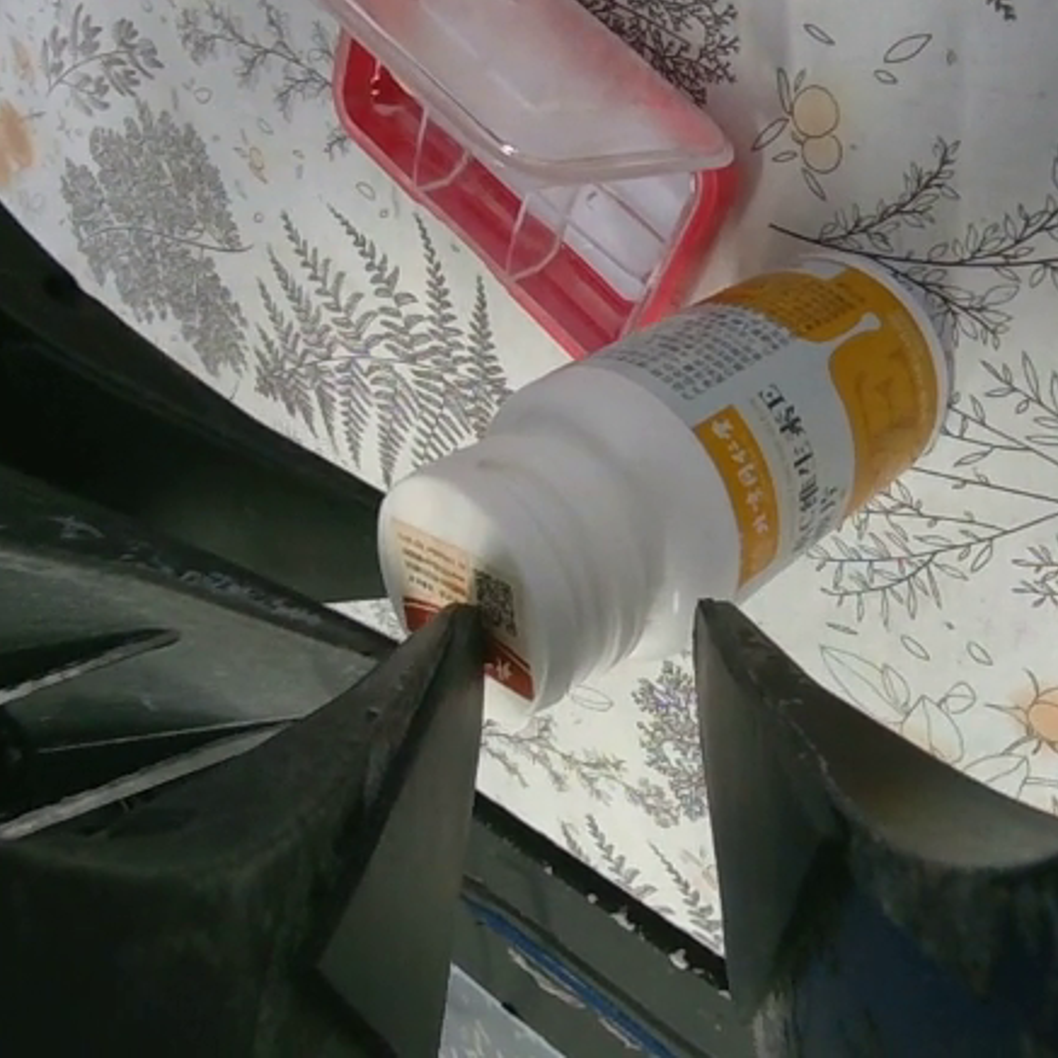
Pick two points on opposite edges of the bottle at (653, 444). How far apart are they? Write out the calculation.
Actual span: about 4.5 cm
Edge pixels: (588, 359), (760, 584)
Span in pixels = sqrt((760 - 588)^2 + (584 - 359)^2) = 283 px
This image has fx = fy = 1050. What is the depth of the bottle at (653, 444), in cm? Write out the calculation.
Distance = focal length * actual span / span in pixels = 1050 * 4.5 / 283 = 16.7 cm
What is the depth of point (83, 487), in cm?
17.9
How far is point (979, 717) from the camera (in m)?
0.233
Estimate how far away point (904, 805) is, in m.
0.076
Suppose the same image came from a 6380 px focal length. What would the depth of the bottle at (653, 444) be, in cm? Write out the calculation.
Distance = focal length * actual span / span in pixels = 6380 * 4.5 / 283 = 101.4 cm
